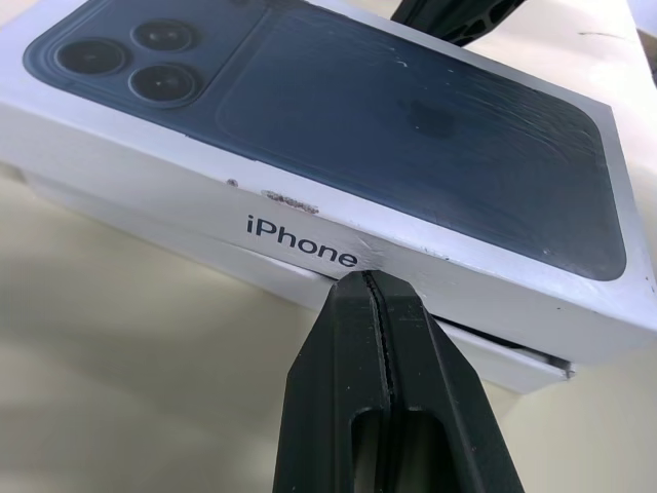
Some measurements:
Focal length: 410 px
So how far away from us is the box seen at (491, 352) in this picture?
4.2 inches

distance camera pixel (288, 411)
2.4 inches

Kindly provide the distance between the box seen at (491, 352) and pixel (591, 252).
1.4 inches

Pixel (410, 46) is how far from pixel (345, 230)?
3.1 inches

the depth at pixel (437, 206)?
3.6 inches

From where the camera stands, is pixel (597, 283) or pixel (410, 46) closer?
pixel (597, 283)

What is the depth value of pixel (345, 230)?
3.4 inches

